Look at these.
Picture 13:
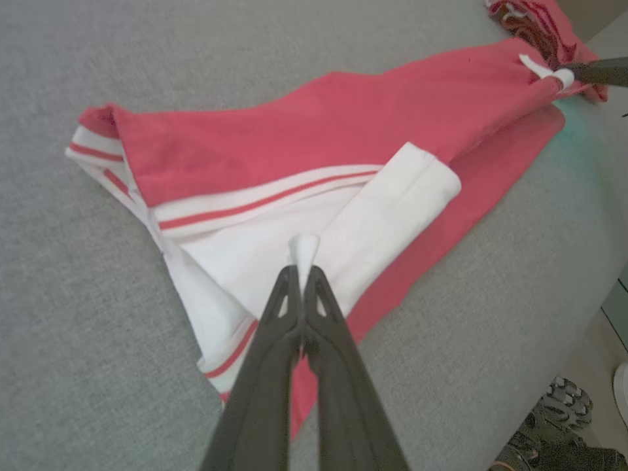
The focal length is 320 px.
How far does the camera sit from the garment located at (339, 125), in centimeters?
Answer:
roughly 19.6 cm
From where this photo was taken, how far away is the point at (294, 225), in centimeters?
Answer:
roughly 15.5 cm
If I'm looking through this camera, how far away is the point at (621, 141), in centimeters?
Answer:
roughly 43.7 cm
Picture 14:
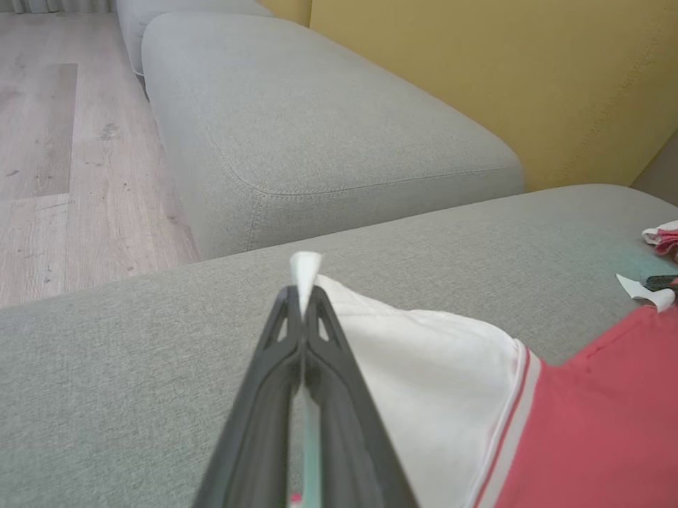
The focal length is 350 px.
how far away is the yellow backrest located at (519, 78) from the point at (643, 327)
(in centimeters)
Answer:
roughly 57.5 cm
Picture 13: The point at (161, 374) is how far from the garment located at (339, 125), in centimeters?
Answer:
roughly 16.5 cm
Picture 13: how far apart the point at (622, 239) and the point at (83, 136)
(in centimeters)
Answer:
roughly 49.9 cm
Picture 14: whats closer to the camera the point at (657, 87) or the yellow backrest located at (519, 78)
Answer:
the point at (657, 87)
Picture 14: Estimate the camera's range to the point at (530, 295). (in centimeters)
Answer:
roughly 28.9 cm
